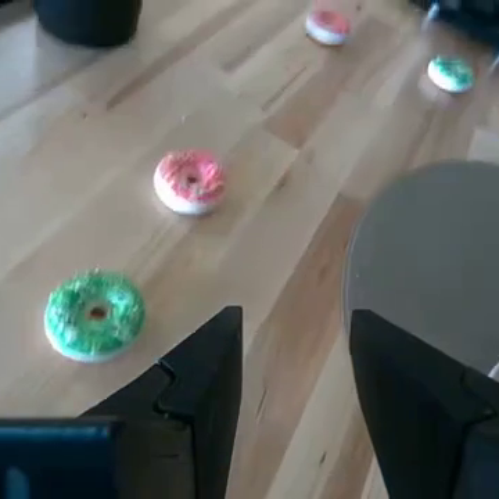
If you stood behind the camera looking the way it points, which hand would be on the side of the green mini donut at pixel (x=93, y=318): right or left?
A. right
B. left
B.

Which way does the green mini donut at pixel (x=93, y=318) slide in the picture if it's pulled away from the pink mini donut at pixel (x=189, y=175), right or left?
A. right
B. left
B.

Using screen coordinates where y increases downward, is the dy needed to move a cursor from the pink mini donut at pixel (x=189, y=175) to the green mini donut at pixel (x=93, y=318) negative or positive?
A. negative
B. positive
B.

